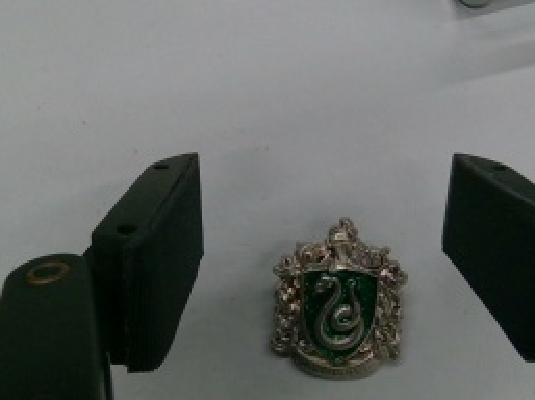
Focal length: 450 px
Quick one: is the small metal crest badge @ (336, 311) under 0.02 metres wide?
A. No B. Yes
A
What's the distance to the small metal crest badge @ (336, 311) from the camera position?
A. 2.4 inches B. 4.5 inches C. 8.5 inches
B
